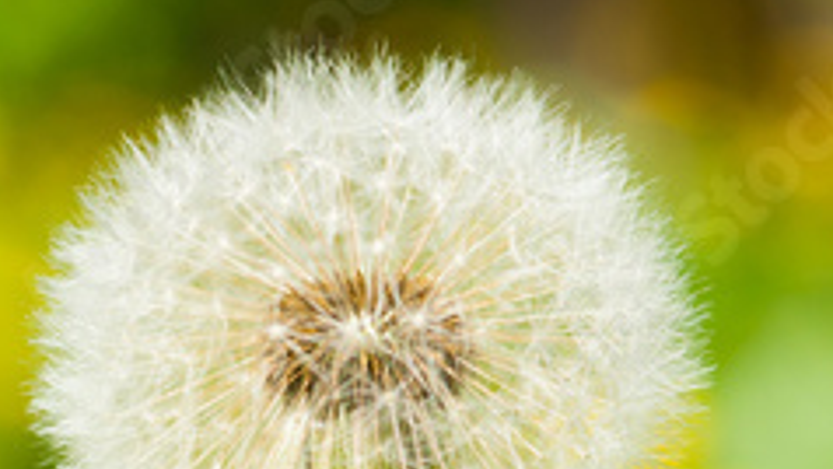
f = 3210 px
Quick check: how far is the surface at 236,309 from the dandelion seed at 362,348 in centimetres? 1.6 cm
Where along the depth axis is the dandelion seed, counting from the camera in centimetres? 24.1 cm
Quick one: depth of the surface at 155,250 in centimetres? 26.0 cm
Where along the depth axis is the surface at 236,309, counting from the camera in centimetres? 25.2 cm
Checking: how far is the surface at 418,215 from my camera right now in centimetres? 25.4 cm
